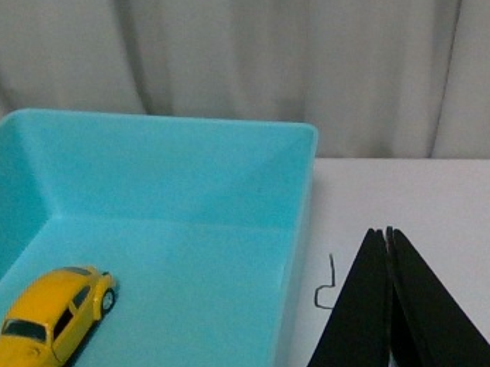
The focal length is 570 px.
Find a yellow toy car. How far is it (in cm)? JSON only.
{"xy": [48, 321], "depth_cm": 33.9}
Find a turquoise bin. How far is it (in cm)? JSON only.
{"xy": [230, 211], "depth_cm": 46.2}
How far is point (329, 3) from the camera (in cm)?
45.7
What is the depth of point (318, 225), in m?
0.477
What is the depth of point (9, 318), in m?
0.341
